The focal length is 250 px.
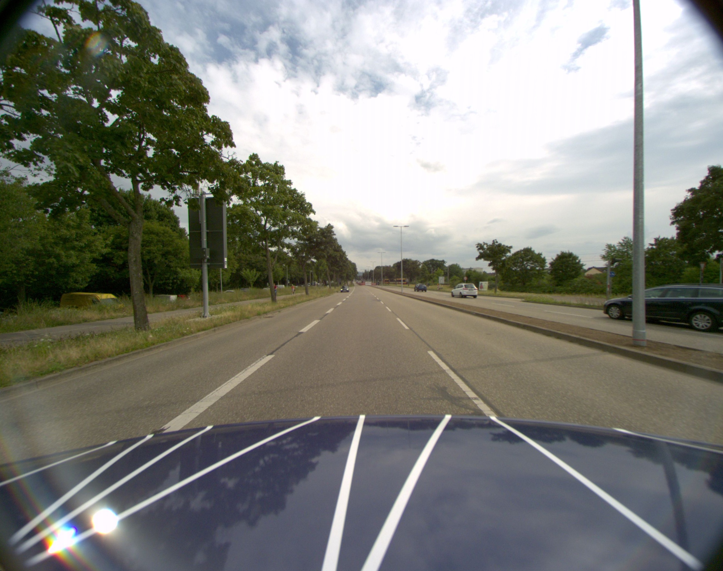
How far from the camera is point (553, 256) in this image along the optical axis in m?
61.2

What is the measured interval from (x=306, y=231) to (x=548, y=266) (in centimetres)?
6744

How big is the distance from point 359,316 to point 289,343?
19.7 feet

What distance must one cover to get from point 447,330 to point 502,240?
34.4m

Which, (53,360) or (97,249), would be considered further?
(97,249)

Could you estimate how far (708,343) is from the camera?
20.9ft

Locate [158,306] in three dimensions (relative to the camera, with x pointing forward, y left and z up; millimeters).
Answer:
(15427, 12408, -1112)

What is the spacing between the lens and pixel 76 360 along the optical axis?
531 centimetres

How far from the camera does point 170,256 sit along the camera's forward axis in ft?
104

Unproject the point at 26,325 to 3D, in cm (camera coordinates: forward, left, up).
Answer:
(979, 1299, -144)

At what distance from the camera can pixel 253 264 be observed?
2319 inches

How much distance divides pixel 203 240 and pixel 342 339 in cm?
798

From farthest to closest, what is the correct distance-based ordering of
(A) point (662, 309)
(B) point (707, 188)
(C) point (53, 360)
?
(B) point (707, 188) → (A) point (662, 309) → (C) point (53, 360)

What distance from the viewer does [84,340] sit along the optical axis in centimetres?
745

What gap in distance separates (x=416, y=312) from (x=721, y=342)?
9.17 meters

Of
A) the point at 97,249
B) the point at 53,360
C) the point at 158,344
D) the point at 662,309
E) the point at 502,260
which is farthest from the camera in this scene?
the point at 502,260

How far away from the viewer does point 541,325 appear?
7.86 meters

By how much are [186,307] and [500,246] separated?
37.4m

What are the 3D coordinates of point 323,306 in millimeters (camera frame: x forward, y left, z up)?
(20534, 3186, -1448)

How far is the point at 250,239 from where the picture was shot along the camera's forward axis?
2049cm

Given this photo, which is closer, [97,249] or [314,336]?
[314,336]

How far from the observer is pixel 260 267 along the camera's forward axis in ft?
195
